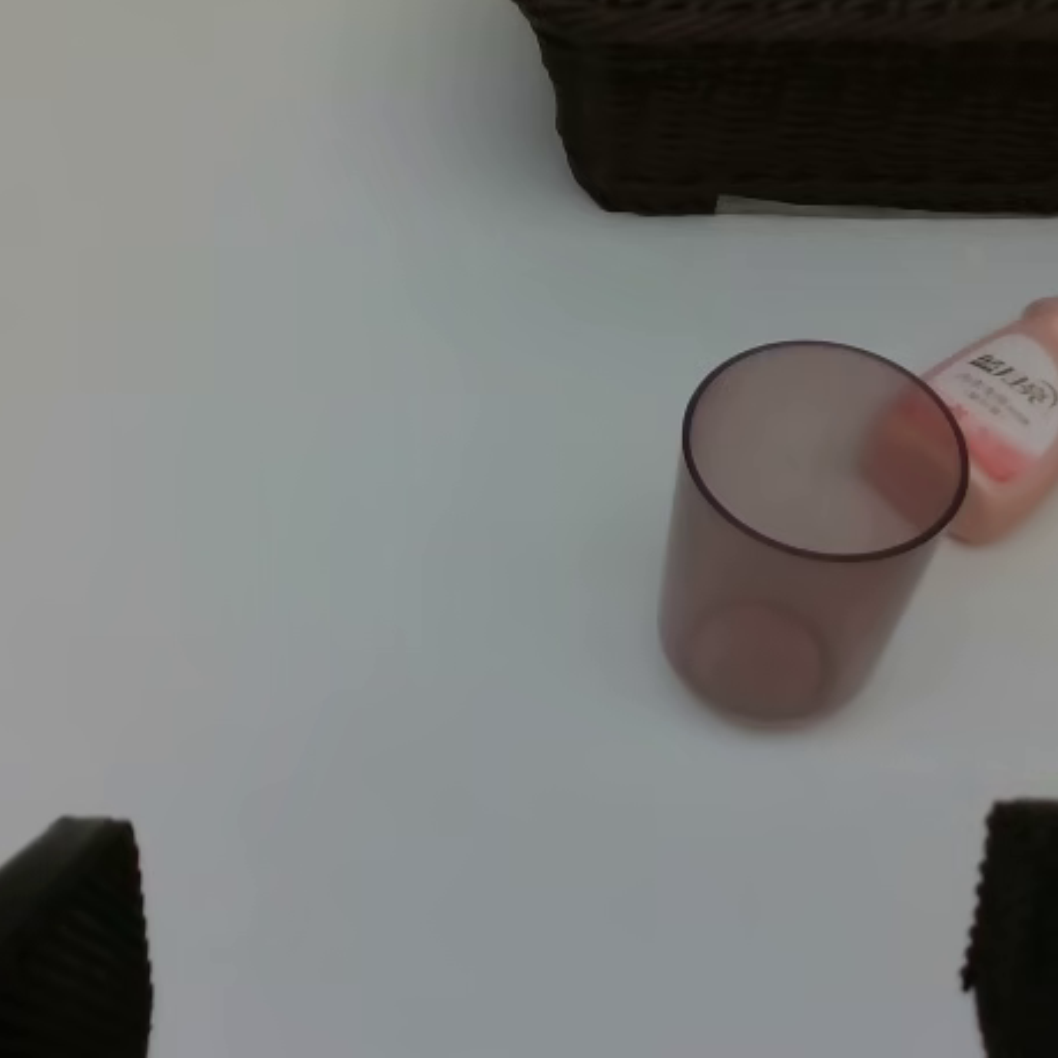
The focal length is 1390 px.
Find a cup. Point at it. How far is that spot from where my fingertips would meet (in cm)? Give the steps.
Where the fingertips would meet: at (560, 853), depth ≈ 12.4 cm
Cup: at (810, 529), depth ≈ 38.4 cm
Forward = object depth - fingertip depth = 38.4 - 12.4 = 26.0 cm
Right of the fingertips ≈ 7.6 cm
Down from the fingertips ≈ -2.6 cm
Straight-line distance = √(forward² + right² + down²) = √(26.0² + 7.6² + (-2.6)²) = 27.2 cm
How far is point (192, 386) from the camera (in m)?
0.468
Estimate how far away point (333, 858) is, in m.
0.367
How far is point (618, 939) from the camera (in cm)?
35.5
